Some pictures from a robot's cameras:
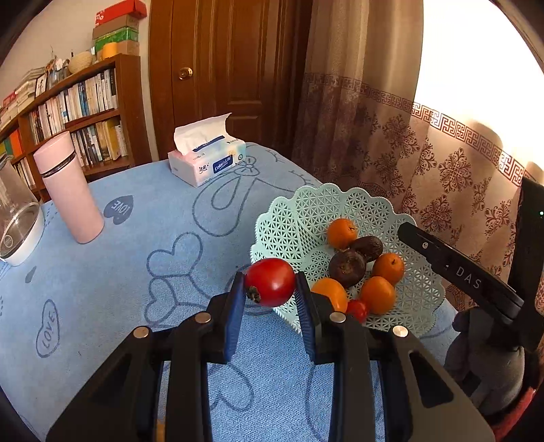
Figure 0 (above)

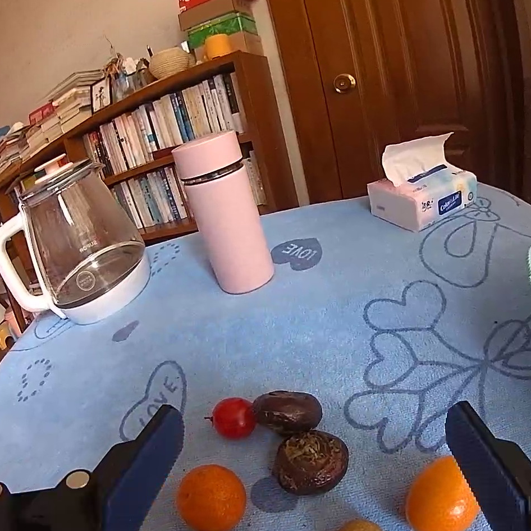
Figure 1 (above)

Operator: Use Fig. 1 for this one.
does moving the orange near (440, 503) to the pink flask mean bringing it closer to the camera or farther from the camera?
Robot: farther
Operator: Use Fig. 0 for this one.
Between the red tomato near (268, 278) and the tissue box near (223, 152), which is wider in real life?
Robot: tissue box
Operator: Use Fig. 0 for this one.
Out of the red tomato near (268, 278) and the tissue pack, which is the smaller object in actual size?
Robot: red tomato
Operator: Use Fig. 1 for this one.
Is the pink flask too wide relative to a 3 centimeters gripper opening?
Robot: yes
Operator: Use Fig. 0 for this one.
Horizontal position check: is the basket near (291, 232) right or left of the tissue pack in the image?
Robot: right
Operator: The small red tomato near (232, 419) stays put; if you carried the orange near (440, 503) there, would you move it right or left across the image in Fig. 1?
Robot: left
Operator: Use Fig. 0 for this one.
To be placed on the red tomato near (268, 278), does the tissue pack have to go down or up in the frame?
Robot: down
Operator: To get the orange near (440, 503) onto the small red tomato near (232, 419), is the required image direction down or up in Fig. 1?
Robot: up
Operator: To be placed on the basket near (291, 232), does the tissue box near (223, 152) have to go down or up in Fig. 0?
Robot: down
